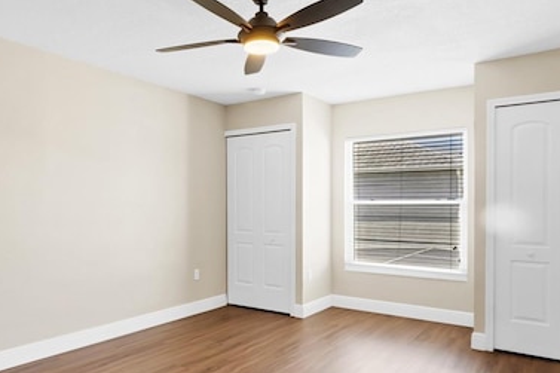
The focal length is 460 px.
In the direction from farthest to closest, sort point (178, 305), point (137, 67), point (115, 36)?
1. point (178, 305)
2. point (137, 67)
3. point (115, 36)

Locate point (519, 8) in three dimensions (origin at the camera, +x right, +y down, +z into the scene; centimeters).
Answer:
(153, -115, 324)

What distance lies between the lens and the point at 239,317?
5.21m

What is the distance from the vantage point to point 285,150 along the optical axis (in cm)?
544

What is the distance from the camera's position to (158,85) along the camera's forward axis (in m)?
4.92

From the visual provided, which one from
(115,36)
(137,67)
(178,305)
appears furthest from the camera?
(178,305)

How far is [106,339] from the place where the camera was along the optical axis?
4.17m

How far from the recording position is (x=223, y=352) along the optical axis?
3.93 metres

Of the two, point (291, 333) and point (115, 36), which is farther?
point (291, 333)

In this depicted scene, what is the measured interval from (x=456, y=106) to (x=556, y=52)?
1232 mm

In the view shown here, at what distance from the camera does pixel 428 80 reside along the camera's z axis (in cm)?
496

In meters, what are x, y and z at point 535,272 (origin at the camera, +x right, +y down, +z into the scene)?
(2.11, 0.73, 4.09)

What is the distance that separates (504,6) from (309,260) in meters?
3.18

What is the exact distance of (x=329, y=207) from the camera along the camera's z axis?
233 inches

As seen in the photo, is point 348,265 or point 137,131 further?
point 348,265

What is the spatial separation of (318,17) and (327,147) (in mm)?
3436

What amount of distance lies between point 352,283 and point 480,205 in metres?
1.98

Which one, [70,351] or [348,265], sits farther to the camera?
[348,265]

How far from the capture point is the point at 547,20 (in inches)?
136

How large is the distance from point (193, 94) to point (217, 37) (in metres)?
1.85

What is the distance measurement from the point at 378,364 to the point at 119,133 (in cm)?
318

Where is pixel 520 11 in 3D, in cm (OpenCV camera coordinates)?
(156, -115, 329)

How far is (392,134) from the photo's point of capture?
5584mm
